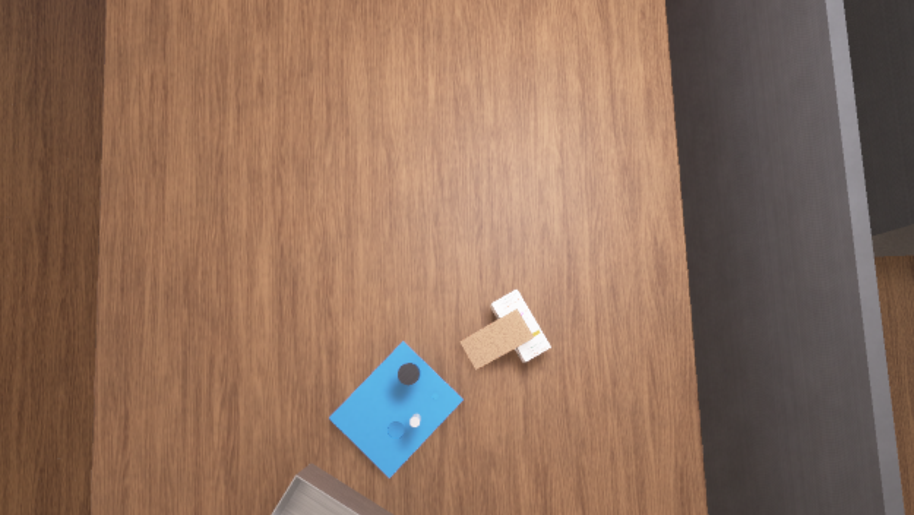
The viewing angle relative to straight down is 10 degrees.
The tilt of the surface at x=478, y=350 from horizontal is 30 degrees.
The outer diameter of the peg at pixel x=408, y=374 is 2.8 centimeters.
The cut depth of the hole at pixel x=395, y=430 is 0.7 centimeters.
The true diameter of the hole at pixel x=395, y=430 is 2.3 centimeters.
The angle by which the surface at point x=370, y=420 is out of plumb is 90 degrees.
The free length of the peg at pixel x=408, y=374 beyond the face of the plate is 4.2 centimeters.
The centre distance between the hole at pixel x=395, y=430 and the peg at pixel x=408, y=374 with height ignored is 7.6 centimeters.
